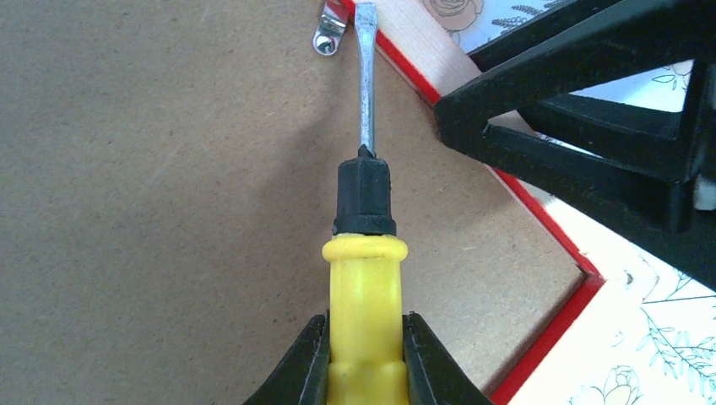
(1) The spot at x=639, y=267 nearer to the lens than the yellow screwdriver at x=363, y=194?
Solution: no
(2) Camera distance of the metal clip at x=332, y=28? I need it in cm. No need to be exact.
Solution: 11
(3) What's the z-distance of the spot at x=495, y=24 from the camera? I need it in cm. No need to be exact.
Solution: 13
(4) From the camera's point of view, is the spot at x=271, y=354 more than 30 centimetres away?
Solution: no
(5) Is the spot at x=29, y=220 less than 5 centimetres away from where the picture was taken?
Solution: no
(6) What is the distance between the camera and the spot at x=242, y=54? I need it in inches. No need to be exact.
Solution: 4
